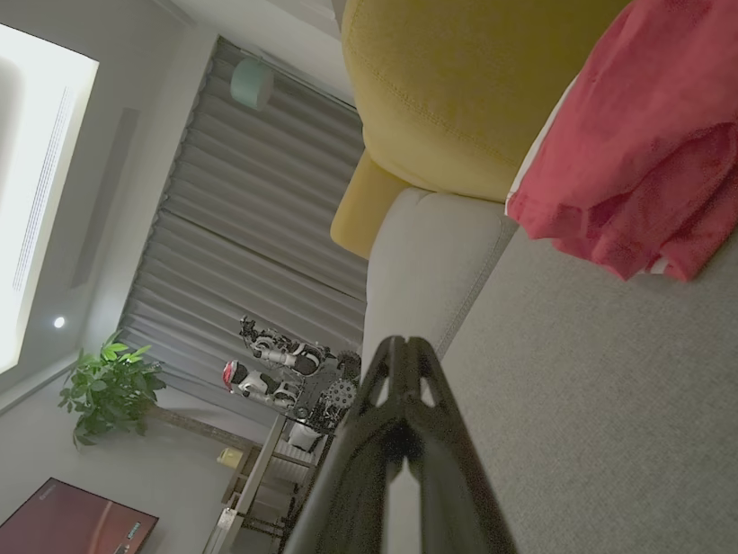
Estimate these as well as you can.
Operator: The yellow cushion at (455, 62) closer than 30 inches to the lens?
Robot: Yes
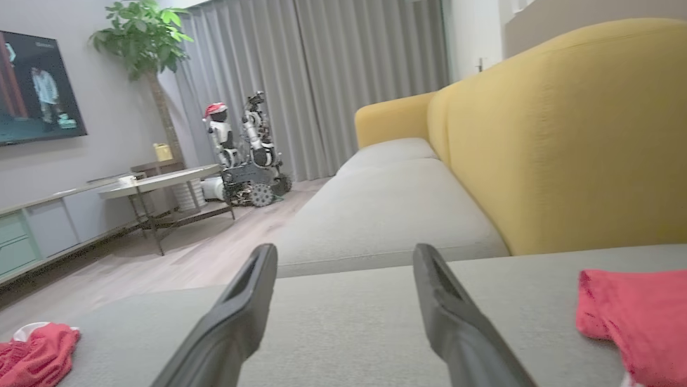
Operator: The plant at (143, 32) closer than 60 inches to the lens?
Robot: No
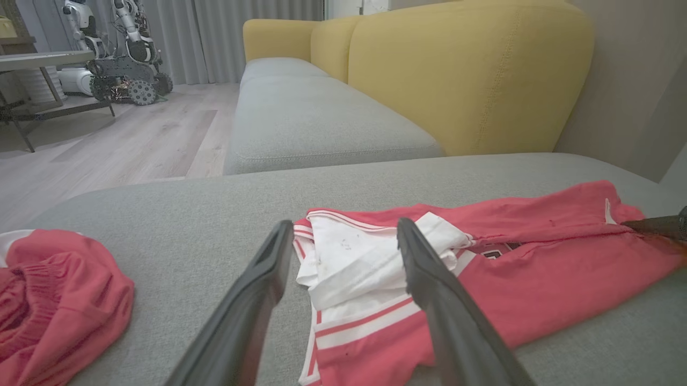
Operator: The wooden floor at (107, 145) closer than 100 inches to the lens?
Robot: Yes
